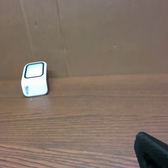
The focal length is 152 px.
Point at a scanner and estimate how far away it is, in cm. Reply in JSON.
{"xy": [35, 80], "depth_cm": 51.7}
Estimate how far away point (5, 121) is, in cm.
43.0
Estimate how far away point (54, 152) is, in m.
0.31
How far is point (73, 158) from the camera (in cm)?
28.9
